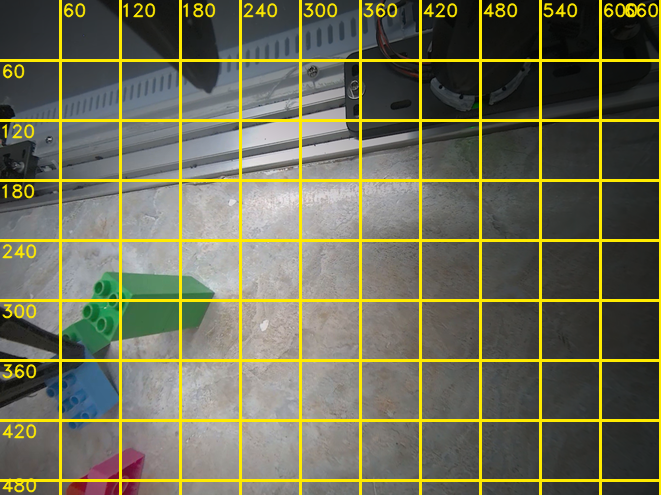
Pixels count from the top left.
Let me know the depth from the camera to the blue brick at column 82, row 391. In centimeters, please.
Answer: In camera coordinates, the blue brick at column 82, row 391 has a depth of 25.2 cm.
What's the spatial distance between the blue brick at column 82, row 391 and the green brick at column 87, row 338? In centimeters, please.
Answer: distance from the blue brick at column 82, row 391 to the green brick at column 87, row 338 is roughly 4.3 cm
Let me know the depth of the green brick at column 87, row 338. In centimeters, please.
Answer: The range from the camera to the green brick at column 87, row 338 is 26.7 cm.
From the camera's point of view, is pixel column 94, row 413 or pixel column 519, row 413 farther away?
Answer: Seen from the camera, of pixel column 519, row 413 and pixel column 94, row 413 the further one is pixel column 94, row 413.
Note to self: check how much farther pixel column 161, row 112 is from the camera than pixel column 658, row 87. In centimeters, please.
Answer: Seen from the camera, pixel column 161, row 112 lies further off than pixel column 658, row 87 by about 13.0 cm.
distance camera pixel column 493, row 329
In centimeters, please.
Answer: The estimated depth of pixel column 493, row 329 from the camera is 18.0 cm.
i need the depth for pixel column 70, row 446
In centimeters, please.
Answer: The camera sees pixel column 70, row 446 at a depth of 27.0 cm.
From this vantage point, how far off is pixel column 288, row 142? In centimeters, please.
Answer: The scene depth at pixel column 288, row 142 is 24.7 cm.
